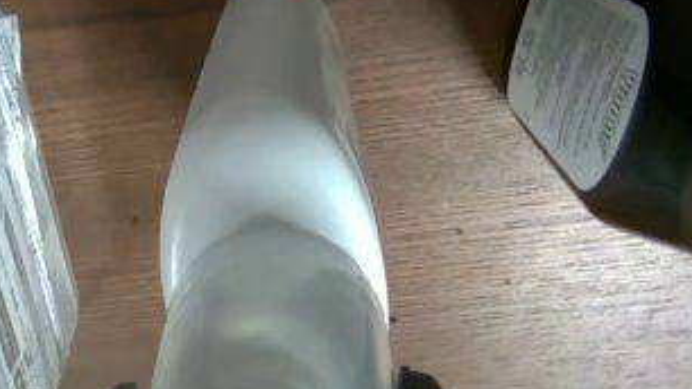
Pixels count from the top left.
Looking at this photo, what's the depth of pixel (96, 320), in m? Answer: 0.222 m
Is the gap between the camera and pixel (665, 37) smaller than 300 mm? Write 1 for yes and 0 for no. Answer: 1
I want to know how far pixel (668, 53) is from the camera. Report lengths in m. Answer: 0.125 m
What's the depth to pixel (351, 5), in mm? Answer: 183 mm
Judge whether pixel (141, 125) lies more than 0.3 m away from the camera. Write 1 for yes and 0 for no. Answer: 0
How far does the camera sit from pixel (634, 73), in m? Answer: 0.130 m
